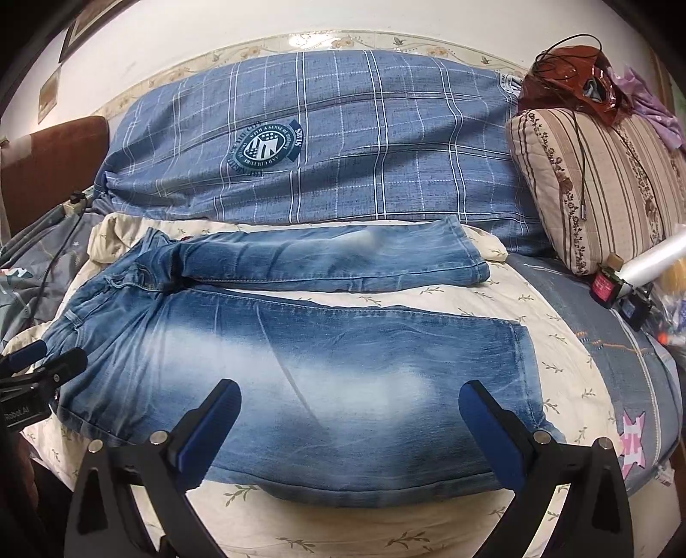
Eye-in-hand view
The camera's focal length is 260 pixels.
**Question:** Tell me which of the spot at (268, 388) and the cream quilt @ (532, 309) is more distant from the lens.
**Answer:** the cream quilt @ (532, 309)

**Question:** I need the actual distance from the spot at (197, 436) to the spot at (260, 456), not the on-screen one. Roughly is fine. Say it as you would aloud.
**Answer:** ten centimetres

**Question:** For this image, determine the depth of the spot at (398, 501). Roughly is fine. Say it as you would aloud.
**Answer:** twelve centimetres

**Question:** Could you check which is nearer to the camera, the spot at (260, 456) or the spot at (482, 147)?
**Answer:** the spot at (260, 456)

